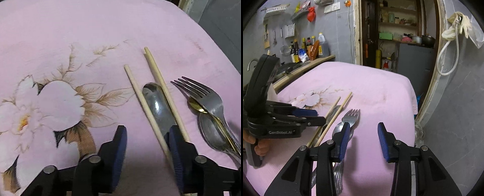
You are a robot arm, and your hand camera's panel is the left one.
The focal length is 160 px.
Depth to pixel (167, 99), please.
Roughly 5.7 in.
Next, the distance between pixel (88, 135) and the pink flowered cloth at (57, 34).
I'd say 5.6 in.
Taking depth into account, what's the distance between pixel (158, 122) and the large steel spoon at (158, 107)?
Around 0.6 in.
What's the spatial distance between the steel fork at (208, 97) and the gold spoon at (198, 106)?
0.6 in
Does the large steel spoon at (158, 107) appear closer to the camera than the pink flowered cloth at (57, 34) in this picture? Yes or no?
Yes
Camera distance of the steel fork at (208, 97)?
5.2 in, roughly.
Find the real distance, not the image one, between pixel (112, 134) and pixel (180, 102).
Estimated: 2.9 in.
Length of the straight line joining pixel (167, 99) and pixel (115, 113)?
Somewhere around 2.0 in.
